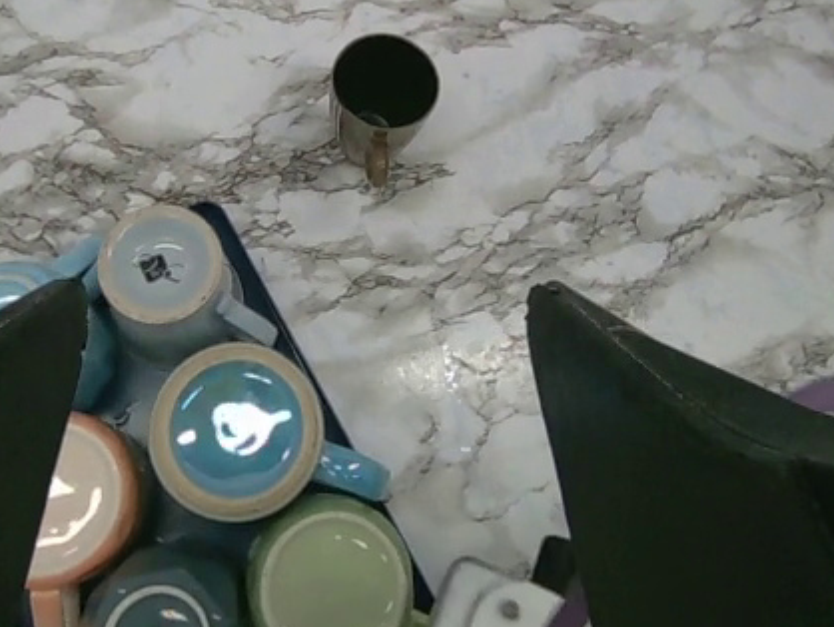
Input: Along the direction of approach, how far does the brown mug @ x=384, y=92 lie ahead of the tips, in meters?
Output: 0.311
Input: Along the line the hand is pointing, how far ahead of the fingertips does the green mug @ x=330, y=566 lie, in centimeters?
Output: 2.6
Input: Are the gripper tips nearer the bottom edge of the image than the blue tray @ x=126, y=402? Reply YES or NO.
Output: NO.
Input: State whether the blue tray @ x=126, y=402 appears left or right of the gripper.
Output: left
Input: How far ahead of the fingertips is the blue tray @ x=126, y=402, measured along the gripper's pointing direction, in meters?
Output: 0.131
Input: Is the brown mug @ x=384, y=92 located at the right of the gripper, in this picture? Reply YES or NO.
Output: YES.
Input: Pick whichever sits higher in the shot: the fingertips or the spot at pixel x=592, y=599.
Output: The fingertips.
